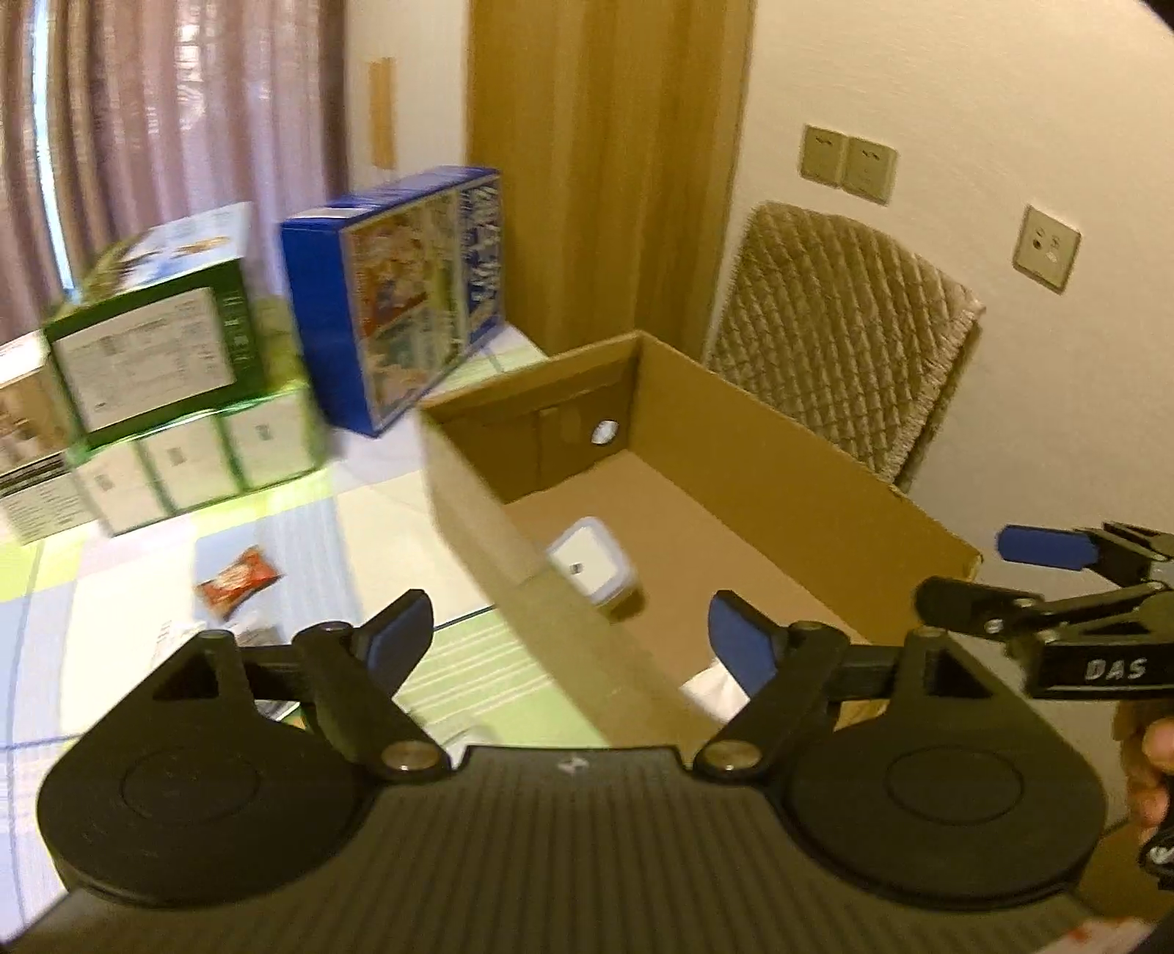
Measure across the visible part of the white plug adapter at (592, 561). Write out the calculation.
True size ≈ 6.8 cm
Endpoints: (567, 528), (624, 602)
Apparent size = √((624 - 567)² + (602 - 528)²) = 93 px
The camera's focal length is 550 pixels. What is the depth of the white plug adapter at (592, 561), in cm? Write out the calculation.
Depth = focal length × true size / apparent size = 550 × 6.8 / 93 = 40.2 cm
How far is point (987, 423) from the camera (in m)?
0.618
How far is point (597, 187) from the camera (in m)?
0.737
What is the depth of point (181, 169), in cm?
92.0
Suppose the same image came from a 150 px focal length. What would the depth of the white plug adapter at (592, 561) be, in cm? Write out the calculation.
Depth = focal length × true size / apparent size = 150 × 6.8 / 93 = 11.0 cm
